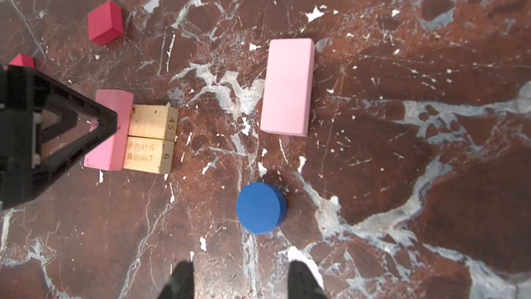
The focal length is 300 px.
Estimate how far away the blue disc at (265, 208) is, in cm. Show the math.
True size ≈ 3.2 cm
Edge pixels: (236, 208), (286, 208)
Size in the image = 286 - 236 = 50 px
Depth = focal length * true size / size in the image = 300 * 3.2 / 50 = 19.2 cm
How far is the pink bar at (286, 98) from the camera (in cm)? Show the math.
True size ≈ 6.1 cm
Edge pixels: (283, 133), (292, 39)
Size in the image = sqrt((292 - 283)^2 + (133 - 39)^2) = 94 px
Depth = focal length * true size / size in the image = 300 * 6.1 / 94 = 19.5 cm
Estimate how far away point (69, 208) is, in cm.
28.0
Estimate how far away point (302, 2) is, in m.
0.221
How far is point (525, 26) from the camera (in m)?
0.163
